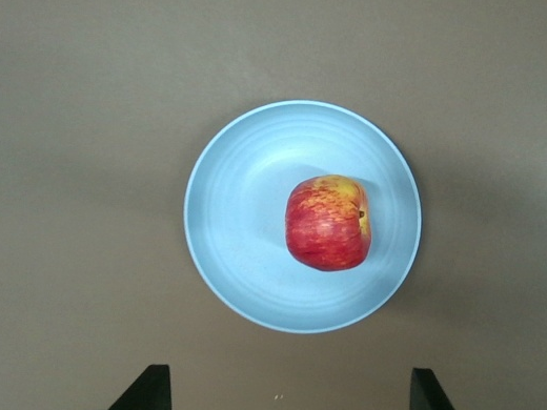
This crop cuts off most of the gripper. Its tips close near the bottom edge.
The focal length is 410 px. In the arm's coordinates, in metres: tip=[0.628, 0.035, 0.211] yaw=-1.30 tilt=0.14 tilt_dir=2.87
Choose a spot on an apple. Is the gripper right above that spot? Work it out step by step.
Apple: at (328, 233)
Going straight down, the gripper lands at: (322, 256)
Error right in the image ≈ 0.009 m
Error up in the image ≈ 0.038 m
Image right, in the arm's axes = (cos(yaw), sin(yaw)) = (cos(-1.30), sin(-1.30)) = (0.267, -0.964)
Image up, in the arm's axes = (-sin(yaw), cos(yaw)) = (0.964, 0.267)
Move = error right × image right + error up × image up = 0.009 × (0.267, -0.964) + 0.038 × (0.964, 0.267) = (0.039, 0.001) m
Target = tip + move = (0.628, 0.035) + (0.039, 0.001) = (0.667, 0.036) m
Length of the move = √(0.039² + 0.001²) = 0.039 m
Lined up (within 0.02 m)? 0.039 ≥ 0.02, so no
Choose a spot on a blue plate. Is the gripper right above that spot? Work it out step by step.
Blue plate: at (282, 144)
Going straight down, the gripper lands at: (322, 256)
Error right in the image ≈ -0.031 m
Error up in the image ≈ 0.101 m
Image right, in the arm's axes = (cos(yaw), sin(yaw)) = (cos(-1.30), sin(-1.30)) = (0.267, -0.964)
Image up, in the arm's axes = (-sin(yaw), cos(yaw)) = (0.964, 0.267)
Move = error right × image right + error up × image up = -0.031 × (0.267, -0.964) + 0.101 × (0.964, 0.267) = (0.089, 0.057) m
Target = tip + move = (0.628, 0.035) + (0.089, 0.057) = (0.717, 0.092) m
Length of the move = √(0.089² + 0.057²) = 0.106 m
Lined up (within 0.02 m)? 0.106 ≥ 0.02, so no
